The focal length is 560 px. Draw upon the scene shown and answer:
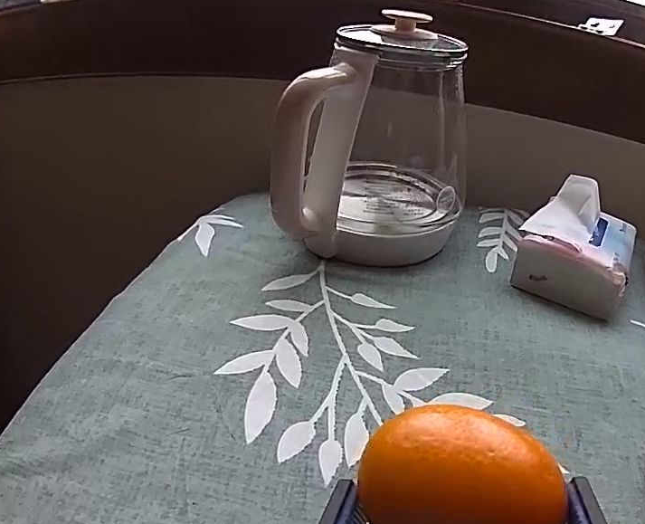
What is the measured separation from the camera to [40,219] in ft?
2.640

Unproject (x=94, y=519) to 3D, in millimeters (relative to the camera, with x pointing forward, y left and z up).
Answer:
(231, 116, -114)

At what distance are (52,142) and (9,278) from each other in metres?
0.267

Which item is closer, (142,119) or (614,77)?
(614,77)

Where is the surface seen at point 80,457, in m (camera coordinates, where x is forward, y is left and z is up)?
(0.262, 0.133, -0.094)

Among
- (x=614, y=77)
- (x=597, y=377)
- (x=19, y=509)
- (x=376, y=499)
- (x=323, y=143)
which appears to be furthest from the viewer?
(x=614, y=77)

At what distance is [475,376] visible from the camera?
0.342 m

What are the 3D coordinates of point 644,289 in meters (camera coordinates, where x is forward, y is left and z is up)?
(0.470, -0.306, -0.019)

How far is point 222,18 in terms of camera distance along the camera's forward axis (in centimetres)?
64.1

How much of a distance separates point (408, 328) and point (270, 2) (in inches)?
17.82

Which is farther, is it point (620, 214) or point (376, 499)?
point (620, 214)

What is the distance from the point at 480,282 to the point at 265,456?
0.257 m

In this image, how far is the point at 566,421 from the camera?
12.09 inches

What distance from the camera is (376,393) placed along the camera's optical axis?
1.067 ft

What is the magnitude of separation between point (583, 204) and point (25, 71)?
0.776 m

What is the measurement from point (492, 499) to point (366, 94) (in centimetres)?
37.5

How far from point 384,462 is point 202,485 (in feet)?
0.599

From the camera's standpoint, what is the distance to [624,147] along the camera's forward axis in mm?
583

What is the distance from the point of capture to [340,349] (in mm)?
359

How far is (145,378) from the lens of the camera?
318 millimetres

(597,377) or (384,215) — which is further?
(384,215)

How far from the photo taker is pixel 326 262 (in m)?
0.481

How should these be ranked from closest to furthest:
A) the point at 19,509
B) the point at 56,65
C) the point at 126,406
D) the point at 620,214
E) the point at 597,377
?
the point at 19,509, the point at 126,406, the point at 597,377, the point at 620,214, the point at 56,65
